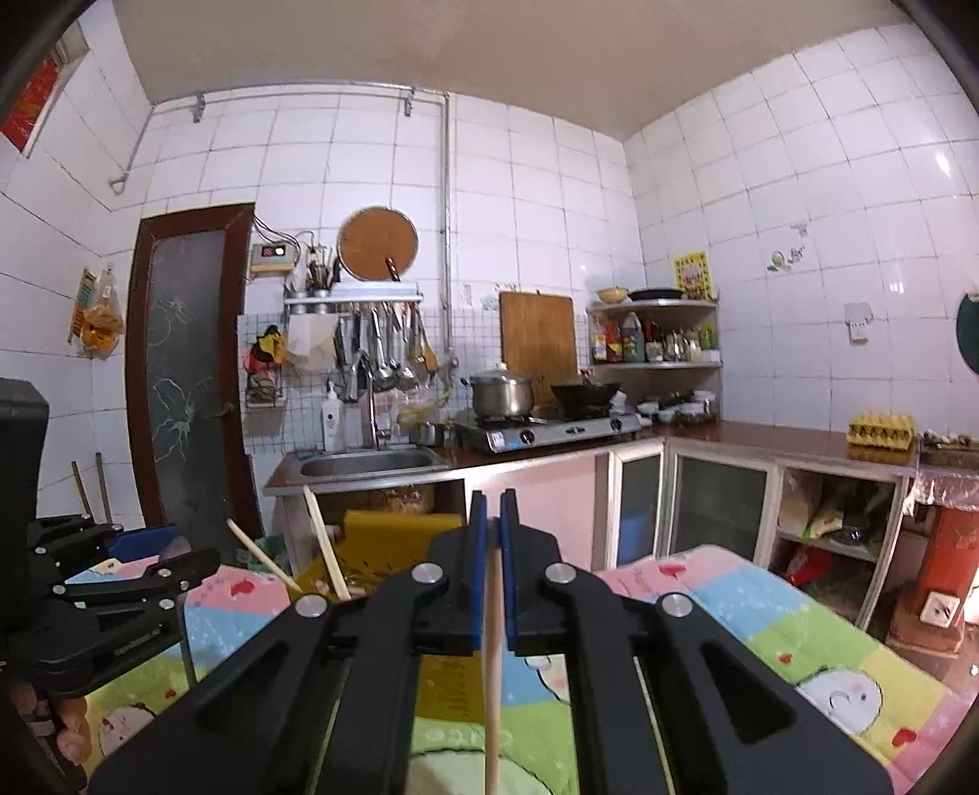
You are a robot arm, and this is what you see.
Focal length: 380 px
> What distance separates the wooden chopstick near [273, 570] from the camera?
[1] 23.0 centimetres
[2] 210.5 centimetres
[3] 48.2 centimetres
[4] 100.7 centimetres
[1] 23.0 centimetres
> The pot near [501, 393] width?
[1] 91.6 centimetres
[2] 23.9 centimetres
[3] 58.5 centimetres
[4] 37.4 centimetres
[2] 23.9 centimetres
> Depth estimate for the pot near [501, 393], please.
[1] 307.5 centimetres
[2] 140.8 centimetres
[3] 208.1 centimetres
[2] 140.8 centimetres
